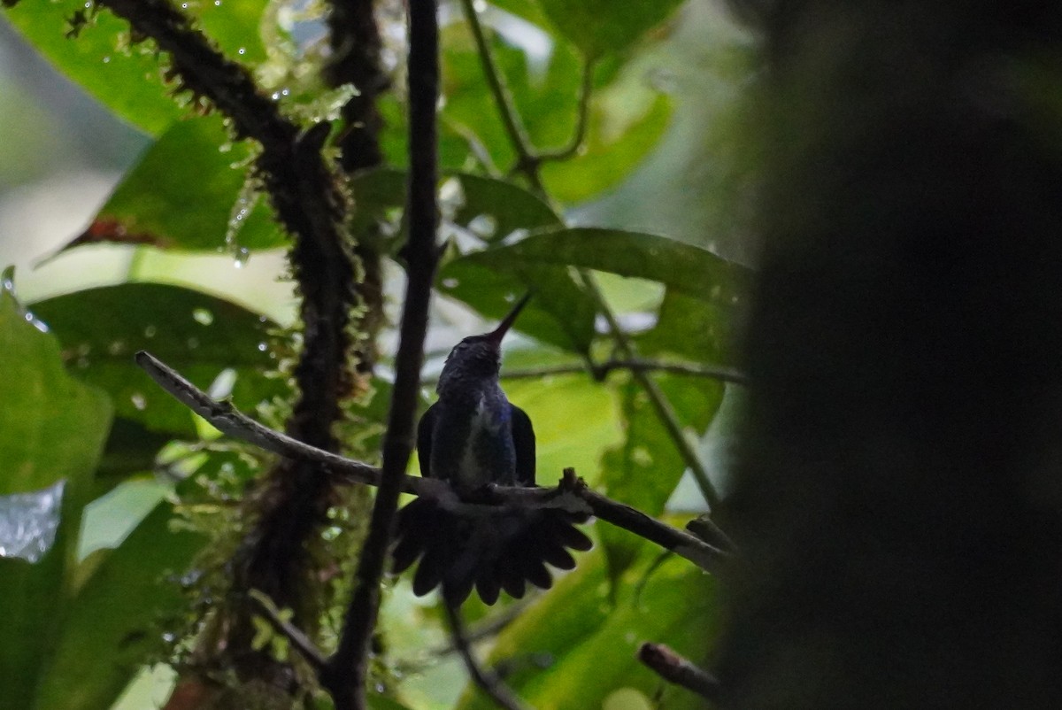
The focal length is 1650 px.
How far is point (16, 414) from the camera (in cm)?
53.0
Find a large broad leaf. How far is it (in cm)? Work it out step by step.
Pixel: (635, 259)
Edges: (487, 250), (750, 281)
Span in the image = sqrt((750 - 487)^2 + (281 - 250)^2) = 265 px
Actual span: about 8.4 cm
Depth = focal length * actual span / span in the image = 1650 * 8.4 / 265 = 52.3 cm
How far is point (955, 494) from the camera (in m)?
0.283
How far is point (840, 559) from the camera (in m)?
0.288
